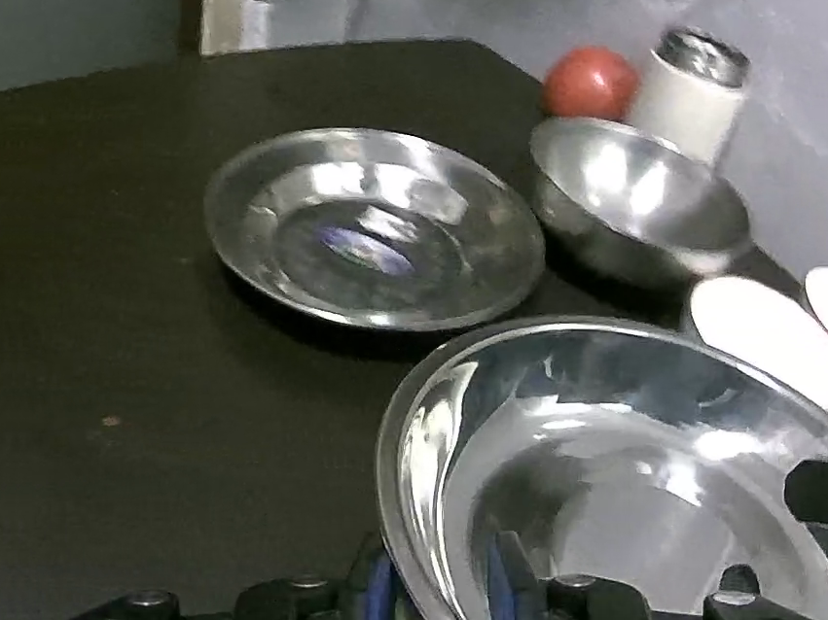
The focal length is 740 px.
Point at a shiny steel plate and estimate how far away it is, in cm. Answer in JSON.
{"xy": [358, 225], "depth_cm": 36.7}
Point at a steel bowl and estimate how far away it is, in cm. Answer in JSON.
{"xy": [650, 217], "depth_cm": 39.4}
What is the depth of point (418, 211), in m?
0.38
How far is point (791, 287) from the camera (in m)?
0.43
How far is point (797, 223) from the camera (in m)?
0.43
